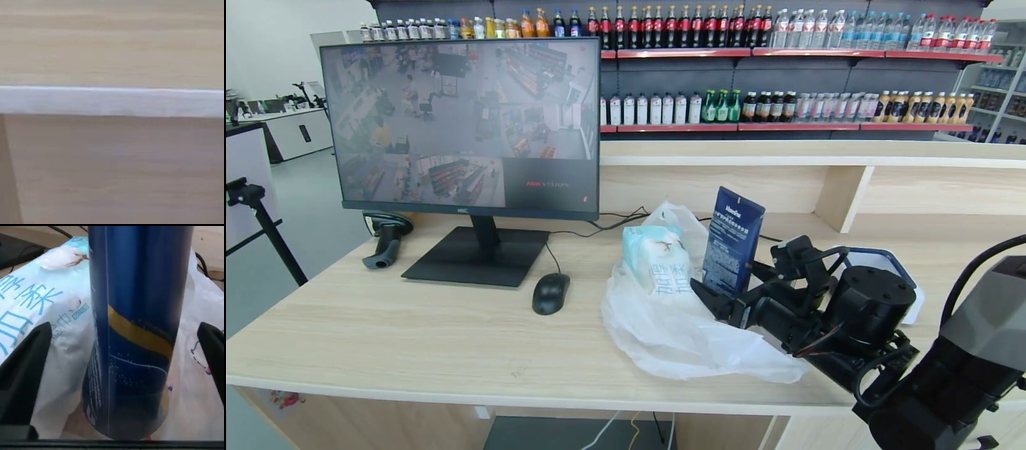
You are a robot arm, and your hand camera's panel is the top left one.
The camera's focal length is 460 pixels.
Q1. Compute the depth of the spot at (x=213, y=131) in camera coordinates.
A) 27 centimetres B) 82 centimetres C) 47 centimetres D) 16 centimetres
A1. B

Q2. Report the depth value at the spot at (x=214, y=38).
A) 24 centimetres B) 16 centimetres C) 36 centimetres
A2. C

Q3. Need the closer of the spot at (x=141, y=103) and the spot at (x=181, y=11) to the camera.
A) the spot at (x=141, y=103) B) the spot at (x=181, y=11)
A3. A

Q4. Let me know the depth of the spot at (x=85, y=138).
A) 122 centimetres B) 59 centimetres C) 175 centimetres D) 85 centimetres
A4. D

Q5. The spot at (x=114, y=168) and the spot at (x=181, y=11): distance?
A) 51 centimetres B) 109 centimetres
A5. A

